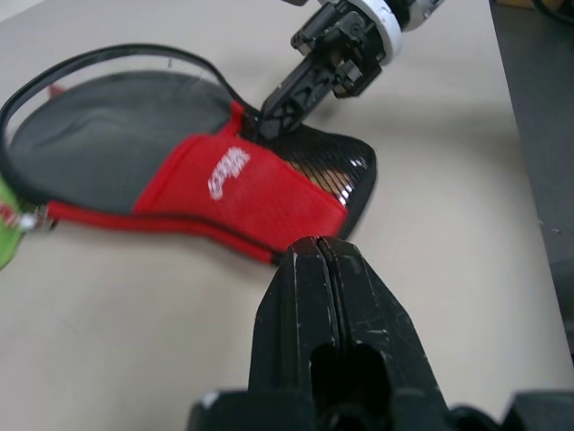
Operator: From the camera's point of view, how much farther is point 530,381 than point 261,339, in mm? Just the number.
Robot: 101
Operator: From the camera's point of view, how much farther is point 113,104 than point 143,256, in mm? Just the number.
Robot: 45
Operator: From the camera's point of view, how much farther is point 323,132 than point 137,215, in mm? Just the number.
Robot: 51
